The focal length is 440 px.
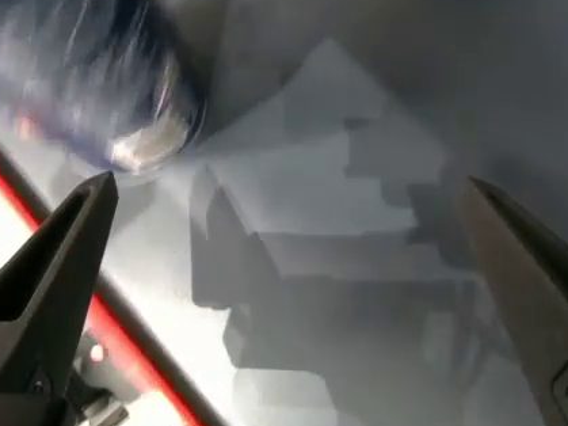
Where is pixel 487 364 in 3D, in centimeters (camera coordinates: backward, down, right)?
(-19.3, 6.4, 8.5)

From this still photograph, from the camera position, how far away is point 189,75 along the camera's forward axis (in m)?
0.19

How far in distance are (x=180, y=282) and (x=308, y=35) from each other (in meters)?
0.13

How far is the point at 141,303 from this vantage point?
0.19 metres

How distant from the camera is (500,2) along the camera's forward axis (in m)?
0.21

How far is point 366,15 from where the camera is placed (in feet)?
0.70

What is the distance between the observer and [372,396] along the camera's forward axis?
19.0cm

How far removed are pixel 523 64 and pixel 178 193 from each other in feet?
0.56

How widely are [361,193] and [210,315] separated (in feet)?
0.28

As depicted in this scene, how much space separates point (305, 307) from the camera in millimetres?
194

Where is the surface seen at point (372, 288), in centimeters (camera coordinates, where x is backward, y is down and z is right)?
(-19.6, 3.3, 3.8)

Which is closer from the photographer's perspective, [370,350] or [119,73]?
[119,73]

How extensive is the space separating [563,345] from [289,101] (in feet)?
0.50

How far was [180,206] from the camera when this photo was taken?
199 mm

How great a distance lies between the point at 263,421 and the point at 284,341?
0.111 feet

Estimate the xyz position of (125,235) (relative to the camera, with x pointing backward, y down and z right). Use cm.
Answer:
(-19.7, 1.0, -7.2)

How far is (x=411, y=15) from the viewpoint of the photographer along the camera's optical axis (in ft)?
0.70

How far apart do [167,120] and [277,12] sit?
0.09 m

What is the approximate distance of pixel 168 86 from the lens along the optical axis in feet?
0.52

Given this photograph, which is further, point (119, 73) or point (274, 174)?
point (274, 174)
